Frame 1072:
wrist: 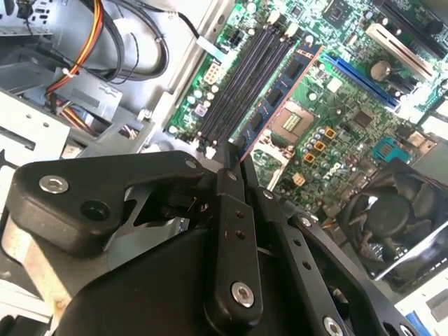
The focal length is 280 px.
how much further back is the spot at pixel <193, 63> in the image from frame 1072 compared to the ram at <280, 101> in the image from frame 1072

~16.1 centimetres

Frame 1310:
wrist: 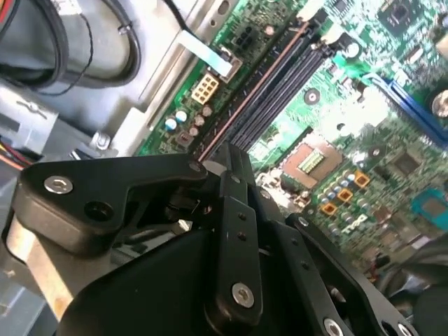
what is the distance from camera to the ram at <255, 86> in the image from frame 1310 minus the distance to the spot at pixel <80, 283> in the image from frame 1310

~10.5 centimetres

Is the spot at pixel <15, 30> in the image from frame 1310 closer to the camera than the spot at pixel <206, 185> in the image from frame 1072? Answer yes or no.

no

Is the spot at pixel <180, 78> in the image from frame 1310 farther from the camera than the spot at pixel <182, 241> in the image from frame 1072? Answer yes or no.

yes

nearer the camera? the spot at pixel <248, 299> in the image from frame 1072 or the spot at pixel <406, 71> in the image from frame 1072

the spot at pixel <248, 299> in the image from frame 1072

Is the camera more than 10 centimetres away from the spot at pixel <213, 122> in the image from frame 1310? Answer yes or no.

yes

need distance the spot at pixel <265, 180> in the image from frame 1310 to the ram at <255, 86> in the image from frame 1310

~8.9 centimetres

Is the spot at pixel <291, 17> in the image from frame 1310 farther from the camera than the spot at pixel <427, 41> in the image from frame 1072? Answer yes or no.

no

